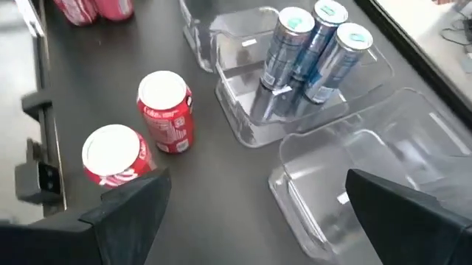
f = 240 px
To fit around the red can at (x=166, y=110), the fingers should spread 5.8 cm.
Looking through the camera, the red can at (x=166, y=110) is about 27.7 cm away.
